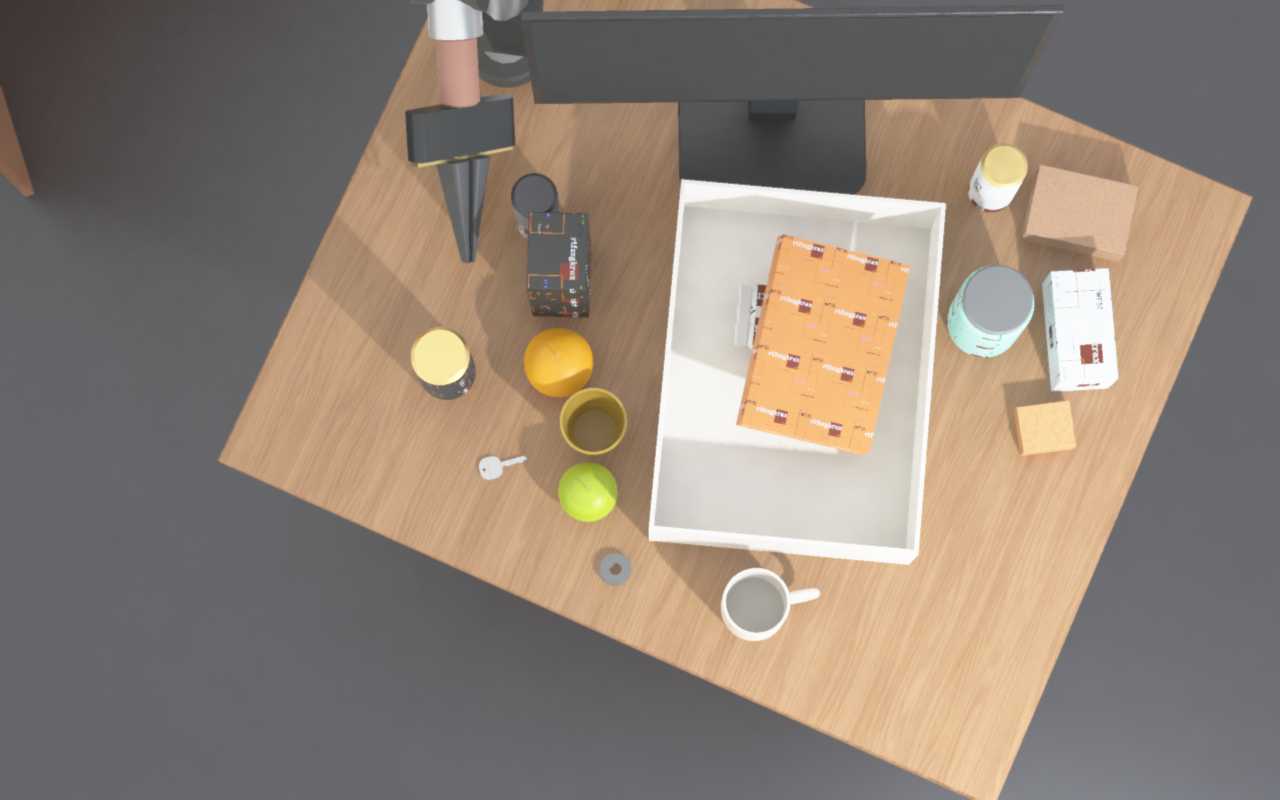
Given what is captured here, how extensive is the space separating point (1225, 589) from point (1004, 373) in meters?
0.987

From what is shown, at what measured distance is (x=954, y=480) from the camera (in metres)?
3.246

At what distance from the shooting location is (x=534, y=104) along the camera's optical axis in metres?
3.314

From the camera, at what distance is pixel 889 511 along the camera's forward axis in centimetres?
323.7

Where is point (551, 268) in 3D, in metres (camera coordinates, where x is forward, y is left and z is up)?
(3.107, 0.098, 0.146)

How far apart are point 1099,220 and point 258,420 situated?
100.3 cm

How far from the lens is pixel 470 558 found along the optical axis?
3234mm

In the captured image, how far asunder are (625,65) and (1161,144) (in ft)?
4.681

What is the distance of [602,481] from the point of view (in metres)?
3.188

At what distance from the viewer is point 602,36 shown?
9.519 feet

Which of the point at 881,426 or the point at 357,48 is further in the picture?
the point at 357,48

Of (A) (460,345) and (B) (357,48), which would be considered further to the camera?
(B) (357,48)

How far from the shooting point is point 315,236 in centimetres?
418.0

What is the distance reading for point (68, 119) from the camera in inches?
165.65

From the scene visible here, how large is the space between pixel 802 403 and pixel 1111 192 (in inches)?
17.75

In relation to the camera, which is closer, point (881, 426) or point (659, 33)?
point (659, 33)

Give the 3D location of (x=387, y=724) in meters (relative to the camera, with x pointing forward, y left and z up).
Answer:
(4.071, 0.367, -0.471)
